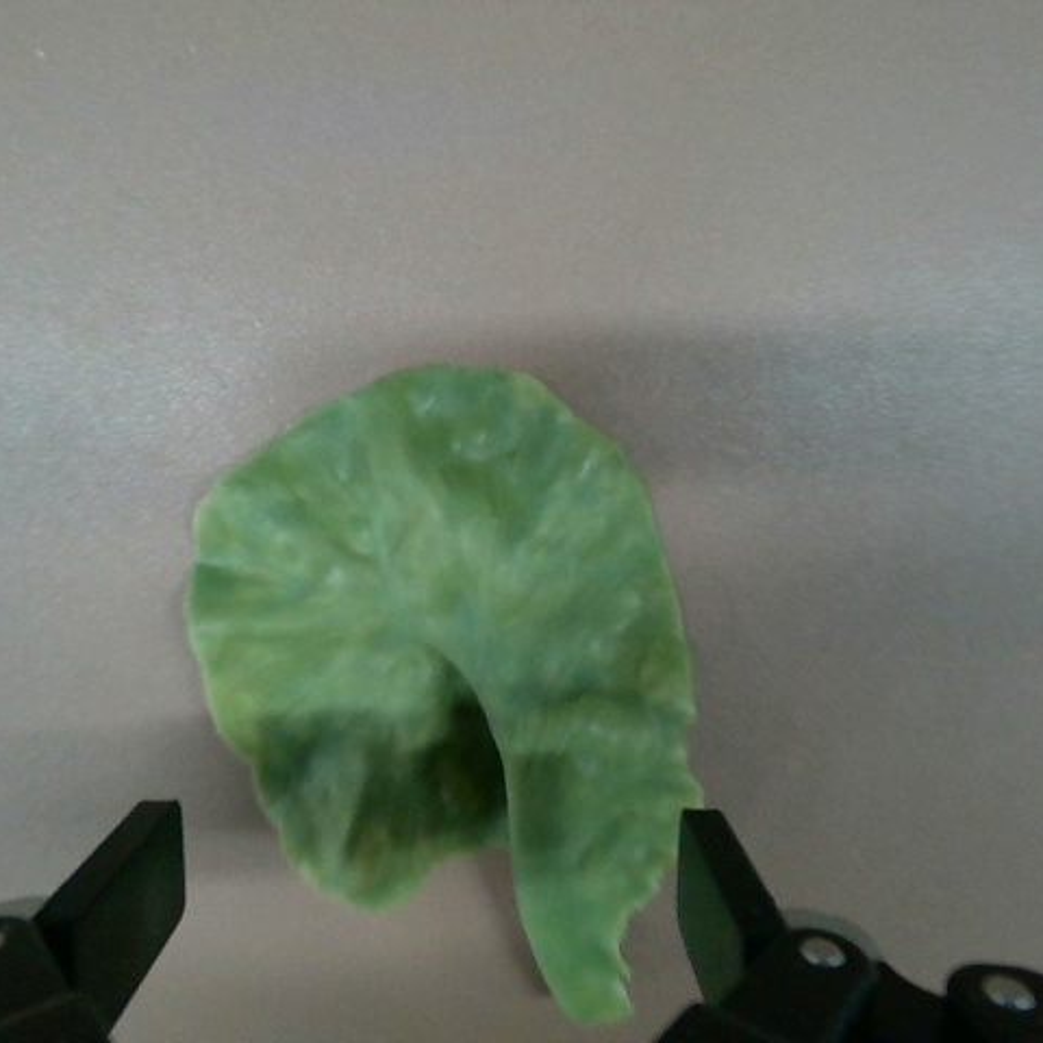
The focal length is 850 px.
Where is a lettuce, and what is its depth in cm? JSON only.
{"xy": [437, 676], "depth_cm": 18.5}
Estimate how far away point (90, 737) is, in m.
0.184
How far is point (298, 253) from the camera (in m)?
0.172
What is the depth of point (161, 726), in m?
0.185
